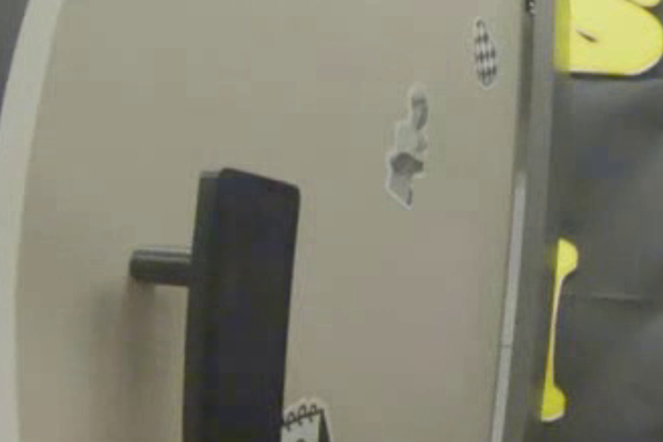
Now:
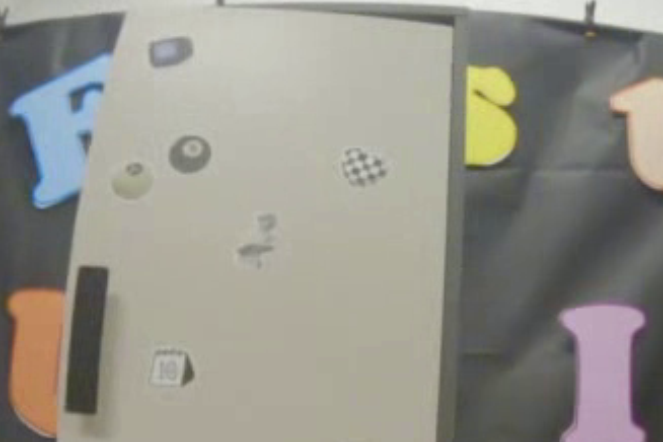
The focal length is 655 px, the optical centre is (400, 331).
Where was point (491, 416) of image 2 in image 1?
[626, 375]
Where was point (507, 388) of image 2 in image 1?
[649, 342]
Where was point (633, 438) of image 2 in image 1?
out of view
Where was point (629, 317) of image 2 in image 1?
out of view
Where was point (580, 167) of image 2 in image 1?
out of view
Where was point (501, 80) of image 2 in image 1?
out of view
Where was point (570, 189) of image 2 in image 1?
out of view
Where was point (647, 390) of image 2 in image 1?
out of view
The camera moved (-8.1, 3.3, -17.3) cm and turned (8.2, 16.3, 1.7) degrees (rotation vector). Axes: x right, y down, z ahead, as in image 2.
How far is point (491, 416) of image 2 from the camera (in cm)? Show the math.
Same point in image 1: (626, 375)
Lens distortion: too large to triangulate
Estimated depth ≈ 113.6 cm
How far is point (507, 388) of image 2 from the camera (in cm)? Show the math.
Same point in image 1: (649, 342)
Lens distortion: too large to triangulate
Estimated depth ≈ 114.1 cm
